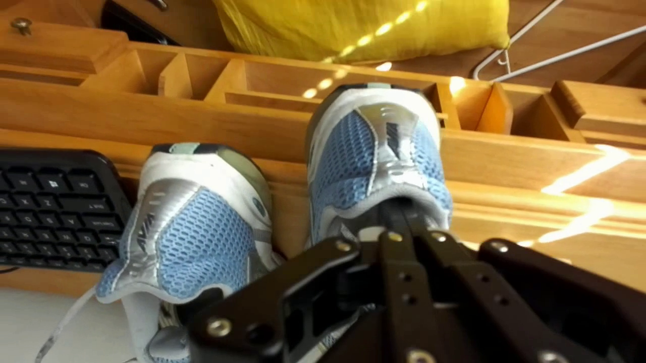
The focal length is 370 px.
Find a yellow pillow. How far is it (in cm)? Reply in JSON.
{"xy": [330, 31], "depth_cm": 50.6}
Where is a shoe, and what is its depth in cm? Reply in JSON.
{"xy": [196, 252], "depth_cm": 20.3}
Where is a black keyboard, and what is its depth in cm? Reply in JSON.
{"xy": [66, 207], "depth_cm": 28.2}
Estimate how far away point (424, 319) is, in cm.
8.1
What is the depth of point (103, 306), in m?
0.45
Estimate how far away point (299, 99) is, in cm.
43.3
